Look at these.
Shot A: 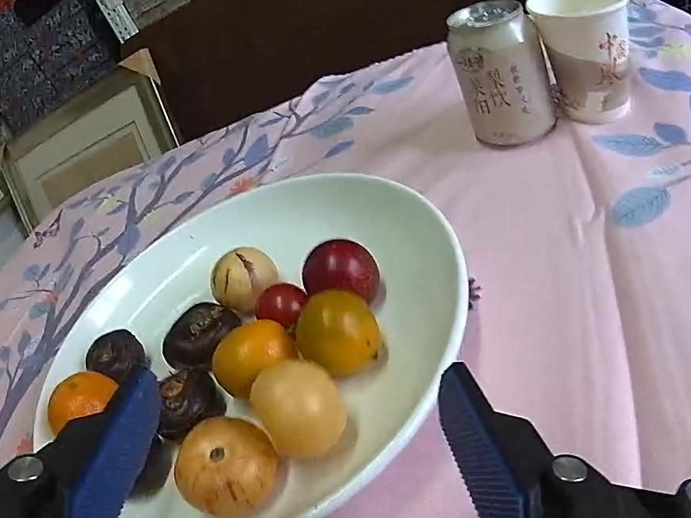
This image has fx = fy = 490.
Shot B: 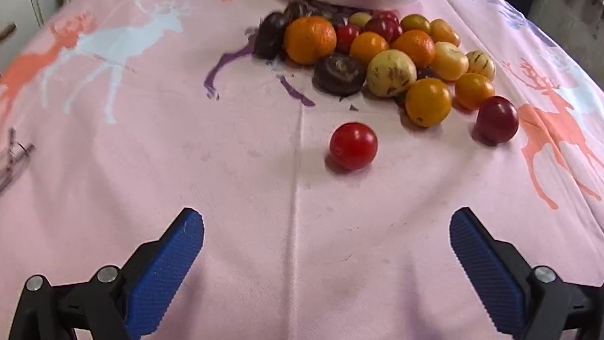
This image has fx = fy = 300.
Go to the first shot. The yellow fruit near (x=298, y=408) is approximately 3 centimeters in width.
